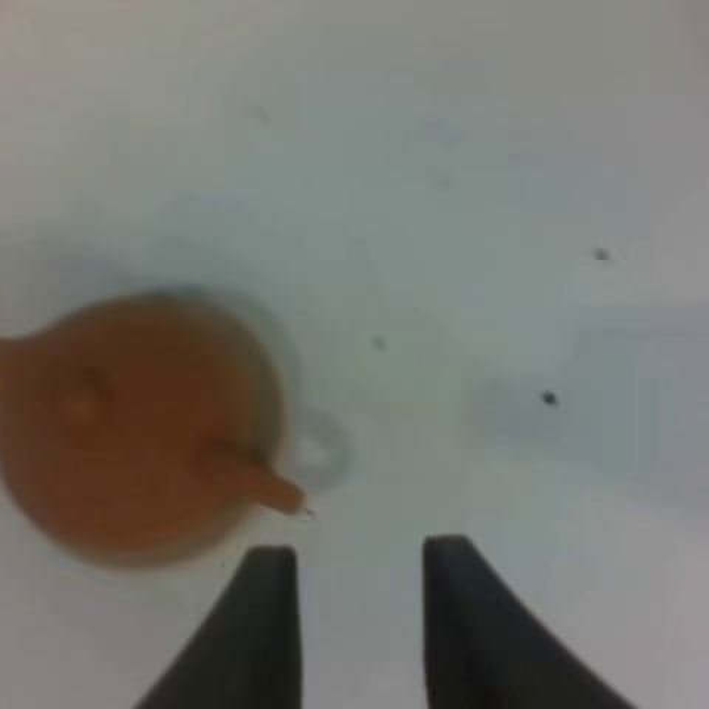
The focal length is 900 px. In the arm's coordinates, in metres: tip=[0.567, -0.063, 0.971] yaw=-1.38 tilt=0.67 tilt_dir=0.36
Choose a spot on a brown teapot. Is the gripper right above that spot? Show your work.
Brown teapot: at (127, 402)
Going straight down, the gripper lands at: (386, 589)
Offset right in the image ≈ -0.080 m
Offset up in the image ≈ 0.058 m
Image right, in the arm's axes = (cos(yaw), sin(yaw)) = (cos(-1.38), sin(-1.38)) = (0.190, -0.982)
Image up, in the arm's axes = (-sin(yaw), cos(yaw)) = (0.982, 0.190)
Move = offset right × image right + offset up × image up = -0.080 × (0.190, -0.982) + 0.058 × (0.982, 0.190) = (0.042, 0.090) m
New position = tip + move = (0.567, -0.063) + (0.042, 0.090) = (0.609, 0.027) m
Distance to move = √(0.042² + 0.090²) = 0.099 m
Lined up (within 0.02 m)? 0.099 ≥ 0.02, so no
